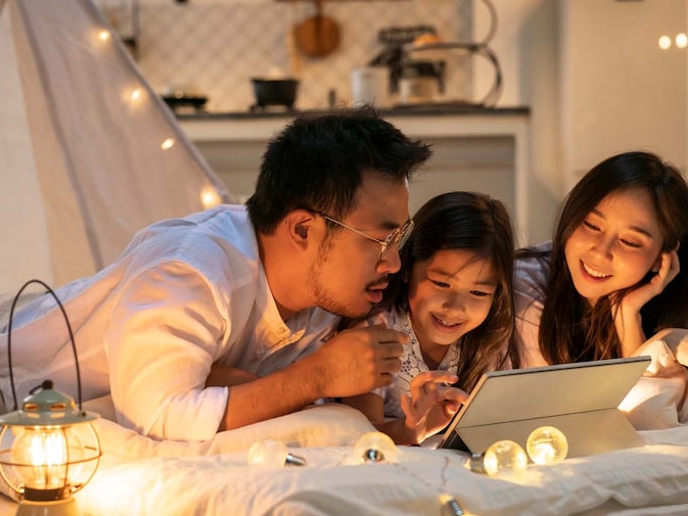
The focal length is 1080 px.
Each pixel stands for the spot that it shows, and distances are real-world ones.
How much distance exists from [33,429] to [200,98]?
12.2 feet

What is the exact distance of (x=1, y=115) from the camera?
3.20 meters

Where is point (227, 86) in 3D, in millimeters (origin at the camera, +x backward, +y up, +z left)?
(-5986, 955, 648)

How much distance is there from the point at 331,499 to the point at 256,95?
341cm

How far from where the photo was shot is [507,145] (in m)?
4.48

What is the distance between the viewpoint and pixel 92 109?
9.96ft

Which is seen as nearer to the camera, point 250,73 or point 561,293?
point 561,293

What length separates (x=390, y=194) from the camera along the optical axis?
5.81 ft

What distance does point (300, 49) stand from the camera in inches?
233

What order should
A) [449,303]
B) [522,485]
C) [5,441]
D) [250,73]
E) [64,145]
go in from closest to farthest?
1. [522,485]
2. [5,441]
3. [449,303]
4. [64,145]
5. [250,73]

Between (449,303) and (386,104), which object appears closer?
(449,303)

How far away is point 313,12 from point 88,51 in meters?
3.09

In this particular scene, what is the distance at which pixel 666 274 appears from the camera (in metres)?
2.20

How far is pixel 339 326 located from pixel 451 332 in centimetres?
21

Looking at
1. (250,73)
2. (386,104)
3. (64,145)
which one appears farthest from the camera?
(250,73)

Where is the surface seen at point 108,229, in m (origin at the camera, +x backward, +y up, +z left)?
(-3.09, 0.08, 0.68)

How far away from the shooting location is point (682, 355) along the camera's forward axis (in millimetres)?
2027

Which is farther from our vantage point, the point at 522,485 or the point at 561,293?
the point at 561,293

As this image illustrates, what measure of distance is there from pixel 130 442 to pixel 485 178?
3080 mm

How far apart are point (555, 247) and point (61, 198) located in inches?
60.7

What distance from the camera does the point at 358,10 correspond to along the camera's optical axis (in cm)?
590

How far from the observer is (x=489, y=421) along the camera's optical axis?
1.62 metres

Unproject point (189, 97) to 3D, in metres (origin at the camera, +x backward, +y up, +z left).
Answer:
(-4.83, 0.72, 0.69)
